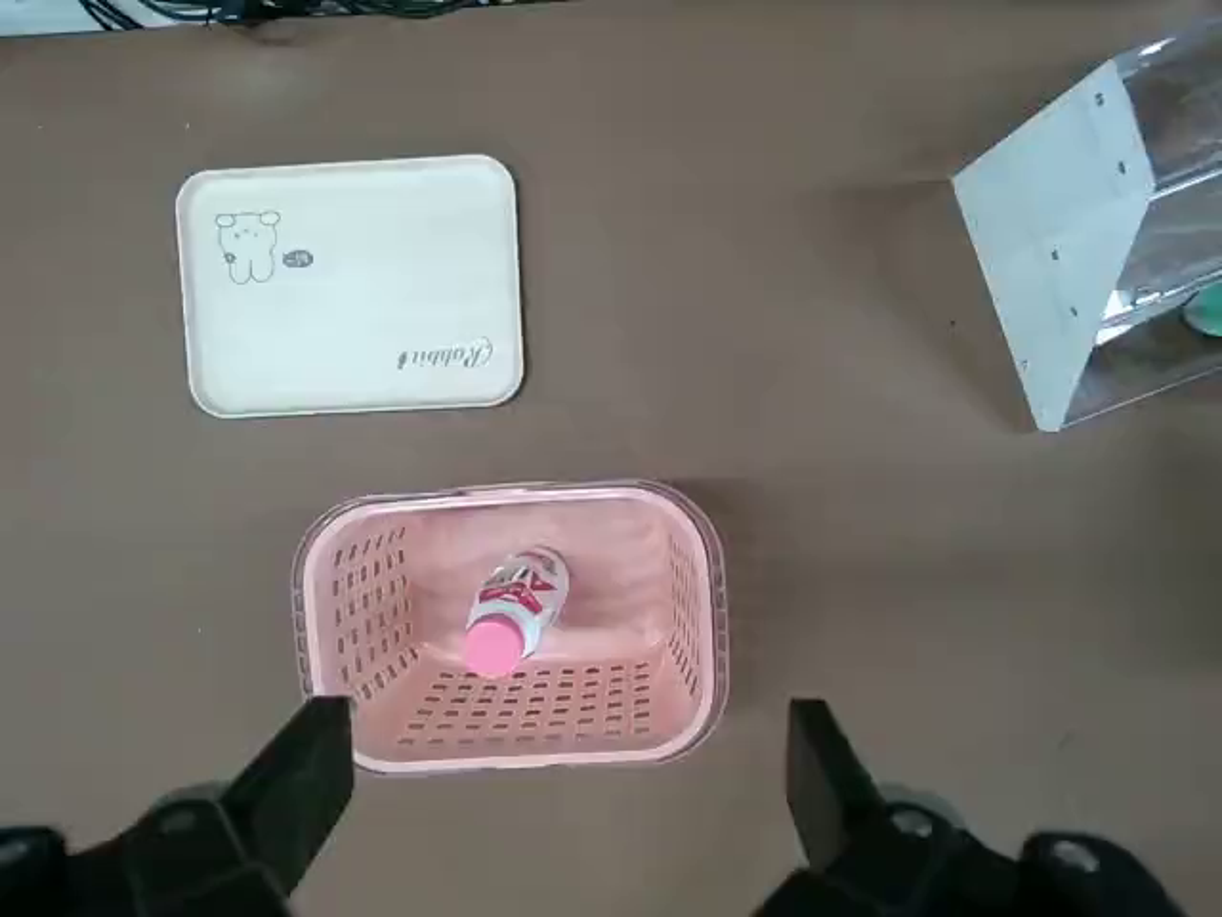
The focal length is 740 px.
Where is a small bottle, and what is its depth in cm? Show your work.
Position in the image: (520, 600)
Edge pixels: (478, 594), (546, 628)
Apparent span = sqrt((546 - 478)^2 + (628 - 594)^2) = 76 px
Actual span: about 5.4 cm
Distance from the camera = focal length * actual span / apparent span = 740 * 5.4 / 76 = 52.6 cm
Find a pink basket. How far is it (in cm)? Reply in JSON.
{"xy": [625, 682], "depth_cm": 62.9}
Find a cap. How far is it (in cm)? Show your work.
Position in the image: (493, 650)
Edge pixels: (494, 616), (494, 677)
Apparent span = 677 - 616 = 61 px
Actual span: about 3.9 cm
Distance from the camera = focal length * actual span / apparent span = 740 * 3.9 / 61 = 47.3 cm
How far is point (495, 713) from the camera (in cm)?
59.5
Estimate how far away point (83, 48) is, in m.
0.665
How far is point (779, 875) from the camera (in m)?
0.689
